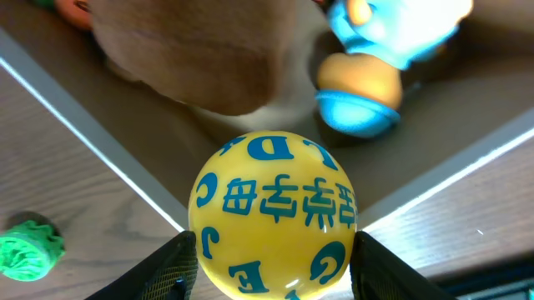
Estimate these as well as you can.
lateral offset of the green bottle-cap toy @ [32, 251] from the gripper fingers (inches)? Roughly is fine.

left by 8 inches

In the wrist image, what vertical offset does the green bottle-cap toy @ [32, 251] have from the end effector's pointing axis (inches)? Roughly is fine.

down by 4 inches

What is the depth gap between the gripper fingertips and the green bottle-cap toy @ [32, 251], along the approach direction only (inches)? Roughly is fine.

4 inches

